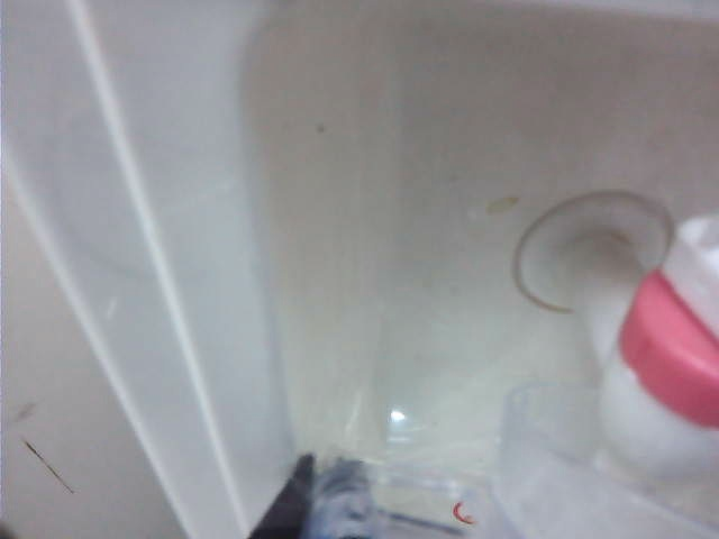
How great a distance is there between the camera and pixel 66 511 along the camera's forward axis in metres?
0.216

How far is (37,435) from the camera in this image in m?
0.199

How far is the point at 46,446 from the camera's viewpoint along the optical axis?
0.201 m

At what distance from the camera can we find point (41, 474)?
207 mm
